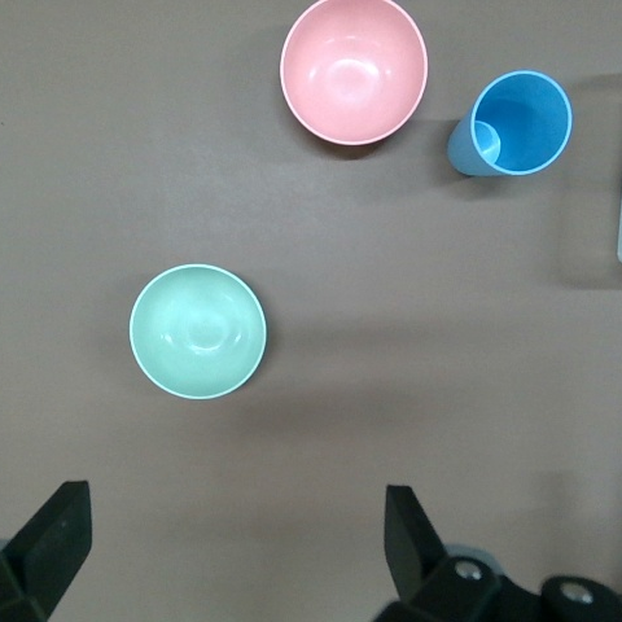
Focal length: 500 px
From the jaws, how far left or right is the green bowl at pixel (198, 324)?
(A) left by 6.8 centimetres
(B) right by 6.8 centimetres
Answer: (A)
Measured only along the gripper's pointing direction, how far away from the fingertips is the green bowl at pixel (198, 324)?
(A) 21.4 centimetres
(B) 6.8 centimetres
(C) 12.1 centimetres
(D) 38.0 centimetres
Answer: (D)
